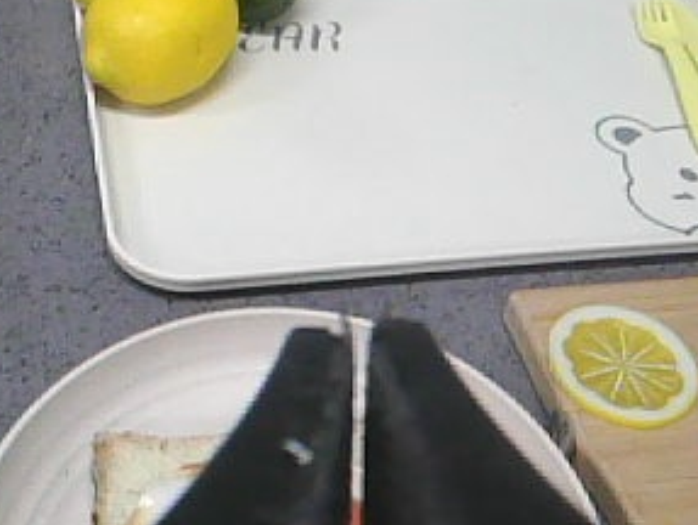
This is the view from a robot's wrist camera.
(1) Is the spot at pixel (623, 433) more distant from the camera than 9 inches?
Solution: Yes.
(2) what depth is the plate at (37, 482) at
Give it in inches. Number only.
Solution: 15.6
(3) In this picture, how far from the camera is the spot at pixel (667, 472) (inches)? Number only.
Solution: 17.0
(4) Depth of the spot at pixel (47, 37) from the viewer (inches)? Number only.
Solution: 24.0
